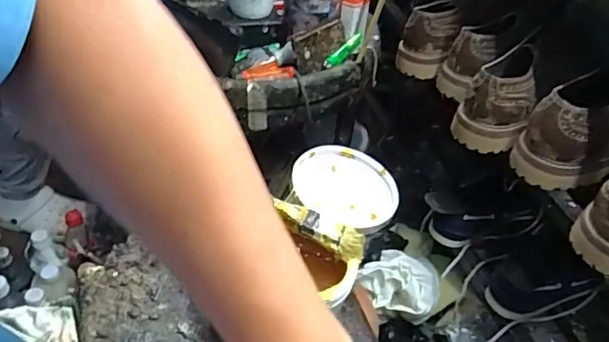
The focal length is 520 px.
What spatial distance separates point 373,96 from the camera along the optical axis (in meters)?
1.126

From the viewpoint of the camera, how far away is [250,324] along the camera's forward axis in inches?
9.07

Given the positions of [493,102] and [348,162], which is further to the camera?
[493,102]

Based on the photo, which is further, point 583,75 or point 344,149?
point 583,75

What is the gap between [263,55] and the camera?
721 millimetres

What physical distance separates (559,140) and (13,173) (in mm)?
1024

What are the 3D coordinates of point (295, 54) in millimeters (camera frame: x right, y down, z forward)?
(-12, -157, 704)

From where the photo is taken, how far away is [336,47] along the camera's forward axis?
735mm

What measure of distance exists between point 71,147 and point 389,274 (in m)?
0.700

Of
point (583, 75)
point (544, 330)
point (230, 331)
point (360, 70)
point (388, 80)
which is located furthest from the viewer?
point (388, 80)

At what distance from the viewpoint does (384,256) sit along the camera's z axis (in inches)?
36.45

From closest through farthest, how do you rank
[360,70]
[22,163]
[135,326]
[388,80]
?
[135,326] < [360,70] < [22,163] < [388,80]

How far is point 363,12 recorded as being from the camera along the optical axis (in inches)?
29.34

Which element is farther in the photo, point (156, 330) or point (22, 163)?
point (22, 163)

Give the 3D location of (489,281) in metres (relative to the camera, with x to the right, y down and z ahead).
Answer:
(0.274, 0.164, 0.769)

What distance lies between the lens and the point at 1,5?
187 millimetres

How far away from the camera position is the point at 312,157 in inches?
21.33

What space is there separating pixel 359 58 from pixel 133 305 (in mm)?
460

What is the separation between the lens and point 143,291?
1.499 ft

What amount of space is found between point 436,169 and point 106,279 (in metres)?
0.699

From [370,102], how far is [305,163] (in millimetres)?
619

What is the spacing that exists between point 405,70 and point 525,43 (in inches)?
7.47

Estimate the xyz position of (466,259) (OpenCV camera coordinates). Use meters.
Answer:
(0.267, 0.146, 0.857)
